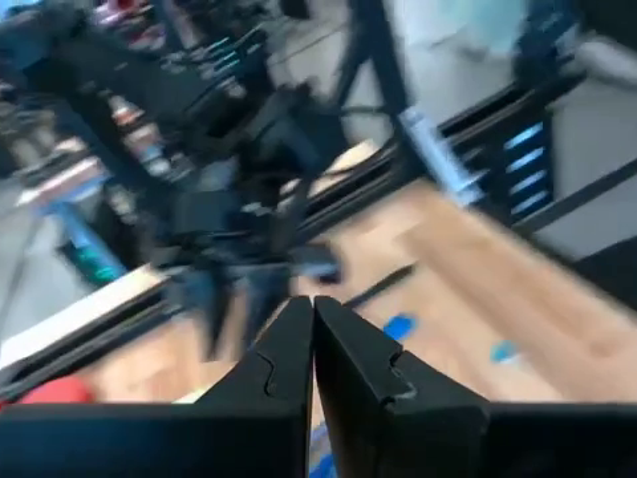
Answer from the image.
From where the picture was taken, the spot at pixel x=506, y=347 is about 41.7 centimetres away.
Relative to the camera, the spot at pixel x=27, y=340 sits at a depth of 70.9 centimetres.
By my estimate, the spot at pixel x=336, y=292 is 54.8 centimetres from the camera.
The camera sees the spot at pixel x=185, y=384 at a depth of 52.3 centimetres.
The spot at pixel x=450, y=339 is at a depth of 44.5 centimetres.
By my estimate, the spot at pixel x=482, y=355 is 42.0 centimetres from the camera.
The spot at pixel x=185, y=384 lies at a distance from the spot at pixel x=482, y=355 of about 34.5 centimetres.
